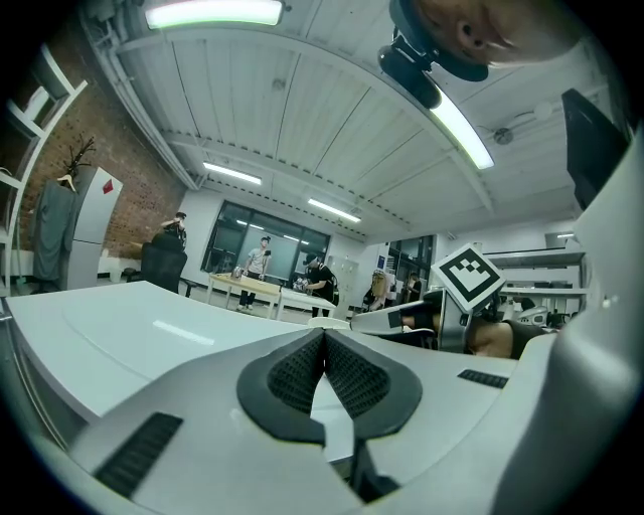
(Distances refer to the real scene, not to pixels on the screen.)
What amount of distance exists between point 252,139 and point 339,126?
4.719 feet

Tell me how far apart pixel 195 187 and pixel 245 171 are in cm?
168.3

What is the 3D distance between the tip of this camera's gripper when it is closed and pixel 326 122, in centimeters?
220.8

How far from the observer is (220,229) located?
3885mm

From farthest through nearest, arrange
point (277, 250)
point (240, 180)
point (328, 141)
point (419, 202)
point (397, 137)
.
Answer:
1. point (277, 250)
2. point (240, 180)
3. point (419, 202)
4. point (328, 141)
5. point (397, 137)

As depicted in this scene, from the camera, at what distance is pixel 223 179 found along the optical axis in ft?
11.111

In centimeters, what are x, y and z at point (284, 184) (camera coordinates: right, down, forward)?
(-88.0, -161.6, 322.3)

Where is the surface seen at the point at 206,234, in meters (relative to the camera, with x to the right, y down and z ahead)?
(-3.210, -0.568, 3.593)

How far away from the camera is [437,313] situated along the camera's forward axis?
0.146 meters

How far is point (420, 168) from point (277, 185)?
2.932 meters

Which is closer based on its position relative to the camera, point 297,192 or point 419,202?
point 419,202

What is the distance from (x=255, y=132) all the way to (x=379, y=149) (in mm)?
1846

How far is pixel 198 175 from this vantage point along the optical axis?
3169 millimetres

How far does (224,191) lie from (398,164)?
4.304 meters

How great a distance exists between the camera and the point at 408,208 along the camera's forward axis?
2855mm

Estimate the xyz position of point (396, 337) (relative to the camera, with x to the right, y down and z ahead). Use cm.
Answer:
(8.7, 9.7, 15.6)

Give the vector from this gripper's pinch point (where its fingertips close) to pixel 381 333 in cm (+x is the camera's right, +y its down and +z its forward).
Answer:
(6.4, 4.2, 5.7)

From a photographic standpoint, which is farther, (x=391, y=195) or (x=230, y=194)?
(x=230, y=194)

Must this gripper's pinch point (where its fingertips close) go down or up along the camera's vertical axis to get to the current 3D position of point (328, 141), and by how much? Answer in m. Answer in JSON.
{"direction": "up", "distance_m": 1.643}

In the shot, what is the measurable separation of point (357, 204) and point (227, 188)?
3596 mm

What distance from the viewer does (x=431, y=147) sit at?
1.395m

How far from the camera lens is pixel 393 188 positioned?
7.968ft

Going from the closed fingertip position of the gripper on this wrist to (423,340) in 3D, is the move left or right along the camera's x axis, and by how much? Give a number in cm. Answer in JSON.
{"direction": "right", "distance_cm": 10.8}

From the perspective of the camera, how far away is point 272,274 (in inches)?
175.20

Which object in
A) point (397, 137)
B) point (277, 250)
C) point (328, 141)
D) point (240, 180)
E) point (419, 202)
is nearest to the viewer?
point (397, 137)

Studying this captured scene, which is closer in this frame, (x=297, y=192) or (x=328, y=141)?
(x=328, y=141)

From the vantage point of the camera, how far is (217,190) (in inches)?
142.32
